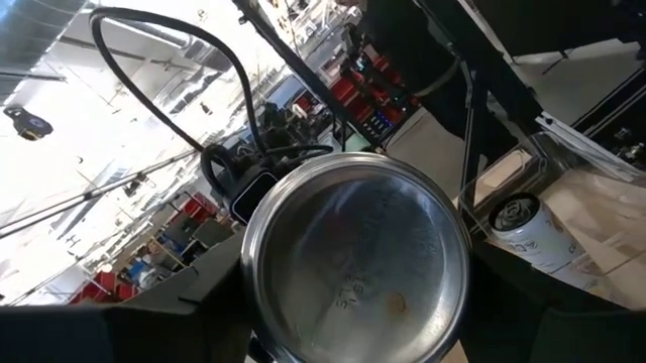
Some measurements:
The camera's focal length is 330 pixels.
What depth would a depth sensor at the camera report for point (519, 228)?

12.5 inches.

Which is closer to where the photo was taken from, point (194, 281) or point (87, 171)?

Point (194, 281).

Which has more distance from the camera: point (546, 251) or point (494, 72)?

Point (494, 72).

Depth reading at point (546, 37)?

88.8 inches.

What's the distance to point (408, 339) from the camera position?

3.1 inches.

